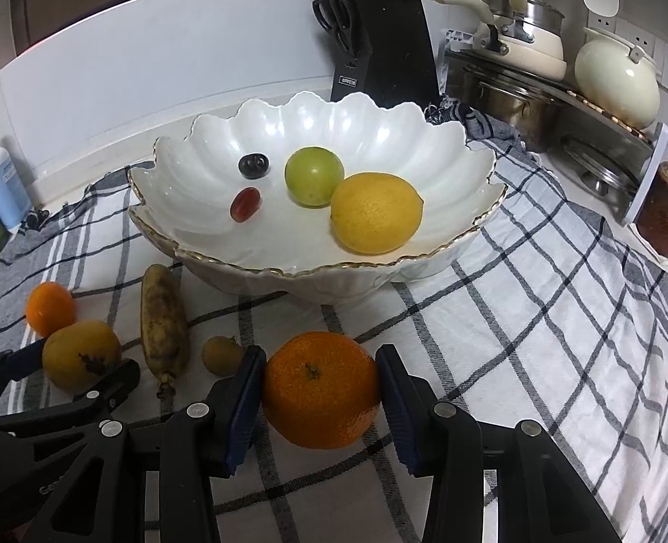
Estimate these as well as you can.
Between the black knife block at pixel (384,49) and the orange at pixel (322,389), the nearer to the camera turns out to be the orange.
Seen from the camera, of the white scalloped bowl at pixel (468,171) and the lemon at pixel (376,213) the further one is the white scalloped bowl.
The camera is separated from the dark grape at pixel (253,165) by 10.7 inches.
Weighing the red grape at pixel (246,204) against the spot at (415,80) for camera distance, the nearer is the red grape at pixel (246,204).
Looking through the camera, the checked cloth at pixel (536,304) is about 7.6 inches away.
